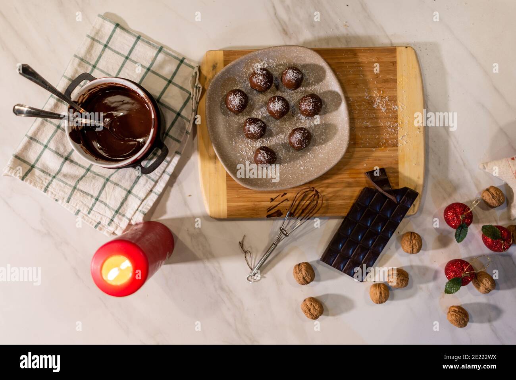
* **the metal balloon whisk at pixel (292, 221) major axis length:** 18.4 cm
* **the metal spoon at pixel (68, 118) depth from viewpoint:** 67.3 cm
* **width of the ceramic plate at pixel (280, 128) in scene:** 21.7 cm
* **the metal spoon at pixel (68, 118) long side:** 18.3 cm
